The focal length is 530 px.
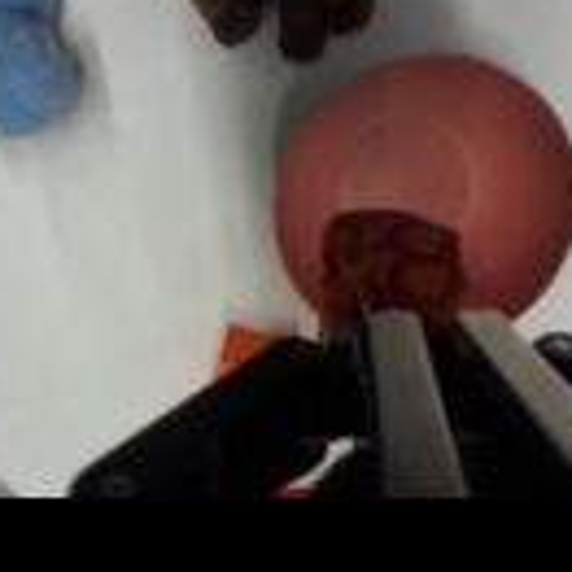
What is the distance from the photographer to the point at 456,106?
1.032ft

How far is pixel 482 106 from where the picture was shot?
305mm

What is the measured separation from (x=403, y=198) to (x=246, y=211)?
0.11 m

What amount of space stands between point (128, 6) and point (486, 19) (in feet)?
0.73

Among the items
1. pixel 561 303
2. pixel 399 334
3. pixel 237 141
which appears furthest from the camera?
pixel 561 303

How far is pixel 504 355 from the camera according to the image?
0.329 feet

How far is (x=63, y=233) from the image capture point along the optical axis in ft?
1.20

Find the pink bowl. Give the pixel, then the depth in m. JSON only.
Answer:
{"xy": [499, 159], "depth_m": 0.328}

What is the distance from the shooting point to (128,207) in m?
0.36

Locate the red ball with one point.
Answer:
(390, 259)

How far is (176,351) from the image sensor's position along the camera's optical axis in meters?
0.40

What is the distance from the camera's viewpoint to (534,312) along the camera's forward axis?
38.8cm

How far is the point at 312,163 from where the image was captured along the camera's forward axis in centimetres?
31.9

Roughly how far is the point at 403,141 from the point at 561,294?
16.4 cm

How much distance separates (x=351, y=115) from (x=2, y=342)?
30.0 cm

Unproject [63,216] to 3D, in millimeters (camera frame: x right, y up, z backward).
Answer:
(-153, 49, -362)

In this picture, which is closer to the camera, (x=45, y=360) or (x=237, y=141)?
(x=237, y=141)

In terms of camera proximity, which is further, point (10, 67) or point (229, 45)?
point (229, 45)

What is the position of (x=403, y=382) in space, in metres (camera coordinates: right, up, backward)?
(0.021, -0.017, -0.095)
